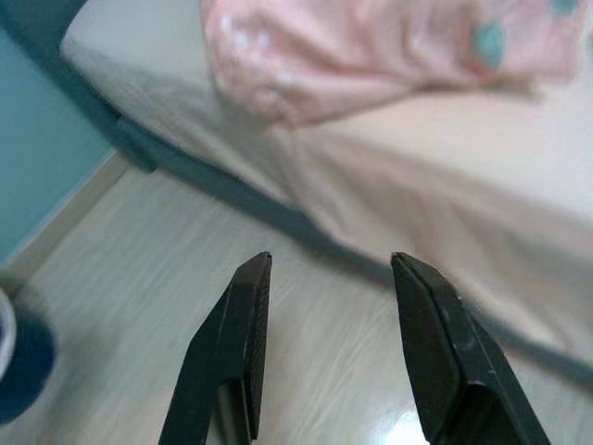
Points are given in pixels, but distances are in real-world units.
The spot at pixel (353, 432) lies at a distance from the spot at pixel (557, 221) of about 473 millimetres.
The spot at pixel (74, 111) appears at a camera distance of 782 millimetres.
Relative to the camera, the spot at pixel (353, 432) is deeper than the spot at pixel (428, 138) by 252 millimetres.
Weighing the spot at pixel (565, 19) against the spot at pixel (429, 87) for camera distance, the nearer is the spot at pixel (565, 19).
